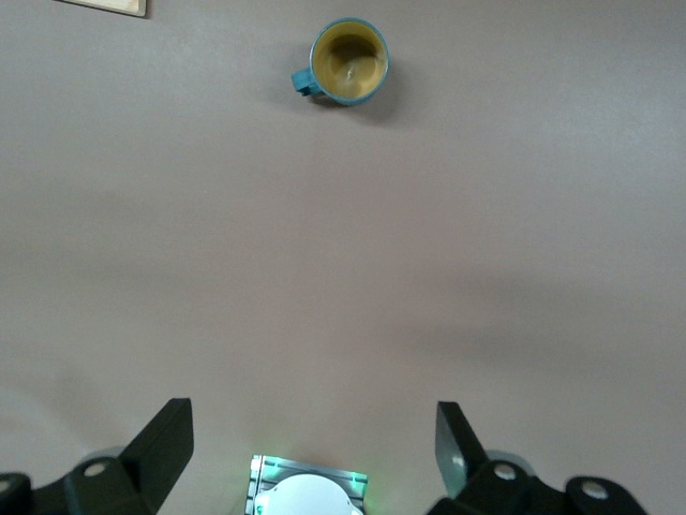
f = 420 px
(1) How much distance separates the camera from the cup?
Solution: 0.522 m.
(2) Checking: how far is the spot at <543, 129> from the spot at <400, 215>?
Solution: 0.215 m.
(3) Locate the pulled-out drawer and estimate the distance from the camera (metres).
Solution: No pulled-out drawer in this image.
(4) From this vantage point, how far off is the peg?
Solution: Not in view.
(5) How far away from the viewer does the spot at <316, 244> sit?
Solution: 0.586 m.
